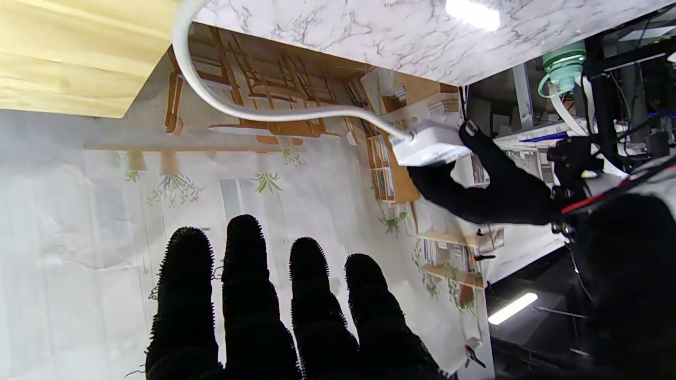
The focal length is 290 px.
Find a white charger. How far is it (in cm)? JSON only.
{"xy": [435, 146], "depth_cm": 30.4}
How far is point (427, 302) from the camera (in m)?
1.10
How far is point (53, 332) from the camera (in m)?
0.43
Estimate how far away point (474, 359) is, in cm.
124.4
